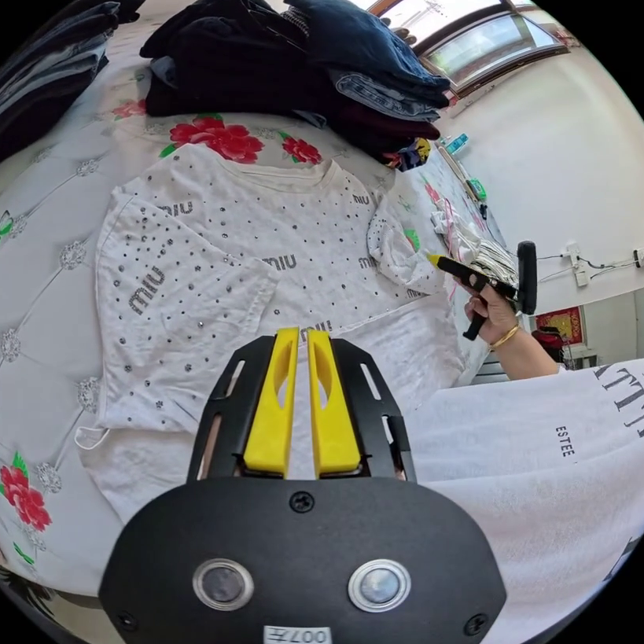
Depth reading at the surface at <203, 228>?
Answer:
roughly 9.0 in
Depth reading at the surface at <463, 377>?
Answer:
roughly 20.6 in
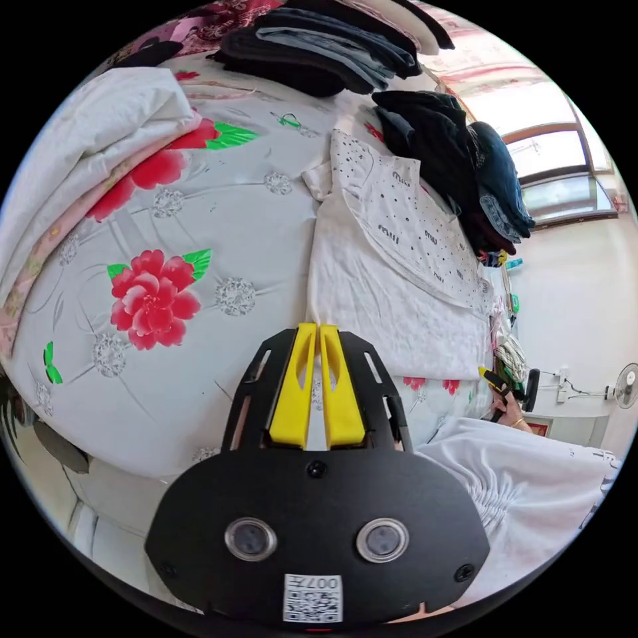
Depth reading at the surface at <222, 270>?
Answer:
roughly 6.2 in
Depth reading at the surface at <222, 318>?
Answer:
roughly 6.1 in
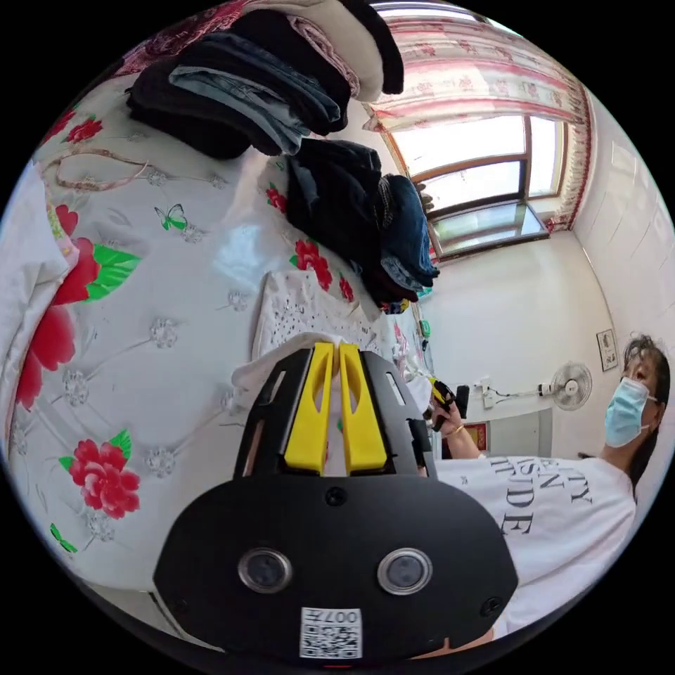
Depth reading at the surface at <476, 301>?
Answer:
roughly 78.5 in
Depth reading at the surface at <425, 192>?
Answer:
roughly 65.6 in
